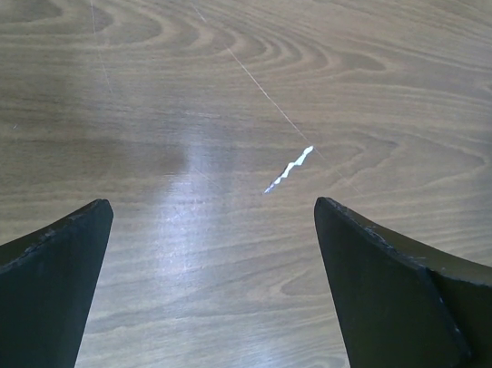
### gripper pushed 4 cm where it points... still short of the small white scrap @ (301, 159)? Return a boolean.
true

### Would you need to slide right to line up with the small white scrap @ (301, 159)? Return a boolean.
true

